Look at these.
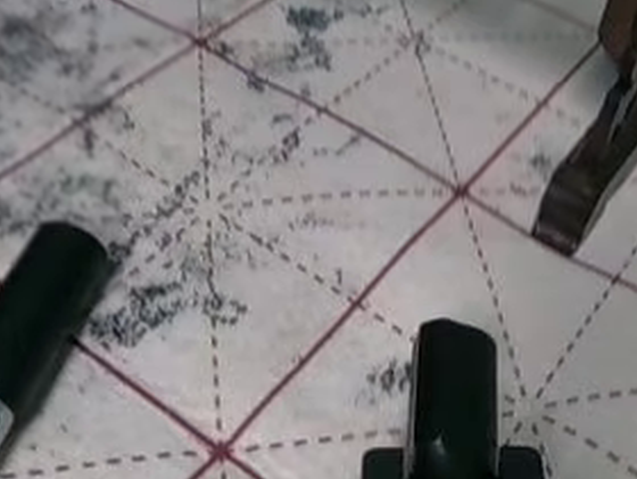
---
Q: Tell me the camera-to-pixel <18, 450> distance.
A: 0.200 meters
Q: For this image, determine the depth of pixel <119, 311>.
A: 0.223 meters
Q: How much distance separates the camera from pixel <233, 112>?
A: 0.269 meters
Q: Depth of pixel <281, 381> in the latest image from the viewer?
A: 0.211 meters
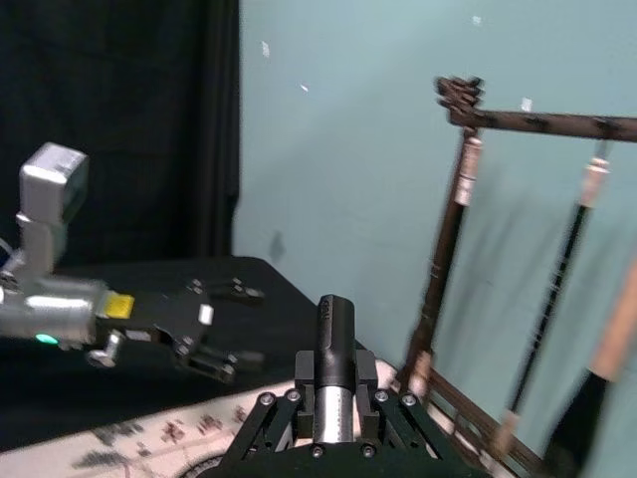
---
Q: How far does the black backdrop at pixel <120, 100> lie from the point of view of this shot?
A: 0.870 meters
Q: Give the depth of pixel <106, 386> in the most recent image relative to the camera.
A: 0.396 meters
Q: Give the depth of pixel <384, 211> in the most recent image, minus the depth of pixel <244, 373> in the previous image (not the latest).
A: 0.306 meters
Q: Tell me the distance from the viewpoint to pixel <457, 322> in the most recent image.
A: 0.444 meters
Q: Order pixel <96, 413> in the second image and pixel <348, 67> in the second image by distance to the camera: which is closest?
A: pixel <96, 413> in the second image
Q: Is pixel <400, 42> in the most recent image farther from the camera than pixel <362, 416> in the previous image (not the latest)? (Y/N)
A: Y
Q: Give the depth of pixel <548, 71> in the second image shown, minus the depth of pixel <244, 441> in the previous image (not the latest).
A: 0.145 meters
